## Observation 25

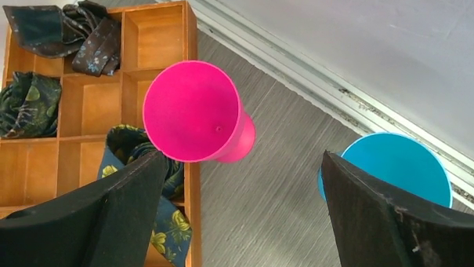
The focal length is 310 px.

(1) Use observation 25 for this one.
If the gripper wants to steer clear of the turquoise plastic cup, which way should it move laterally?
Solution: left
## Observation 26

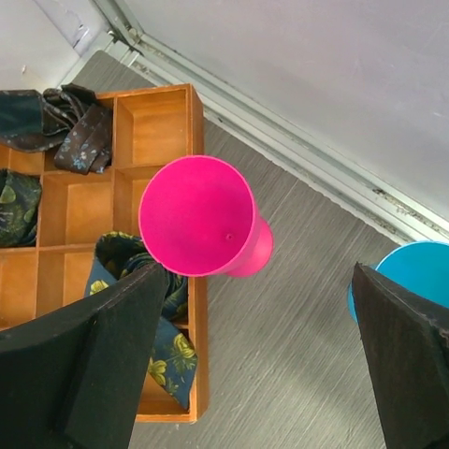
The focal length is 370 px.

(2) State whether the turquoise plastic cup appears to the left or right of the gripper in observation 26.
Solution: right
